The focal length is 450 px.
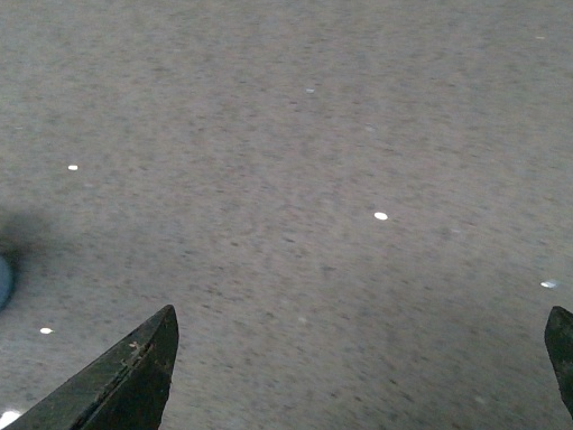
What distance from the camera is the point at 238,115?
0.339 metres

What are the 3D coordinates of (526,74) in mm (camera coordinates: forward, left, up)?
(307, -171, 101)

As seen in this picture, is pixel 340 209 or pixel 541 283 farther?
pixel 340 209

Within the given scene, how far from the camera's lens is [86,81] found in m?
0.389

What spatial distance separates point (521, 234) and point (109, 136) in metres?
0.304

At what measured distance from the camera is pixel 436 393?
230mm

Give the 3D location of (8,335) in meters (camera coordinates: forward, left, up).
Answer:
(0.298, 0.179, -0.078)

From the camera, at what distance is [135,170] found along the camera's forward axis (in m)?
0.335

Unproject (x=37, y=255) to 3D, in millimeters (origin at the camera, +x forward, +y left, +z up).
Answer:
(320, 172, -28)

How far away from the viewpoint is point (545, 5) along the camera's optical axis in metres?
0.331

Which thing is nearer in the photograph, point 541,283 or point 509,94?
point 541,283

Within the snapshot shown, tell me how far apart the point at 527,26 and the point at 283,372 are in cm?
30.5

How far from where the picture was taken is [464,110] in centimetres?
30.3

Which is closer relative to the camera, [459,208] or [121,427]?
[121,427]

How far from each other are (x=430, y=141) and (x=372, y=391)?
0.543 ft

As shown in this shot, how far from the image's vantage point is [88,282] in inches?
11.88

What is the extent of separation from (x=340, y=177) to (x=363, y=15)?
0.507ft

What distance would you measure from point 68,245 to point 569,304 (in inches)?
12.55

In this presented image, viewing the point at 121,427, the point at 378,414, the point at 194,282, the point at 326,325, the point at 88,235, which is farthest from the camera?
the point at 88,235

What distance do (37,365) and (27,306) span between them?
0.138ft

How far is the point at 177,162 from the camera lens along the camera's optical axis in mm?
330

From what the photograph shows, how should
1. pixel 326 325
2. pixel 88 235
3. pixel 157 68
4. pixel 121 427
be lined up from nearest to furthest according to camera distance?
pixel 121 427 → pixel 326 325 → pixel 88 235 → pixel 157 68

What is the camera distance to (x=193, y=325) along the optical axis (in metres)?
0.274
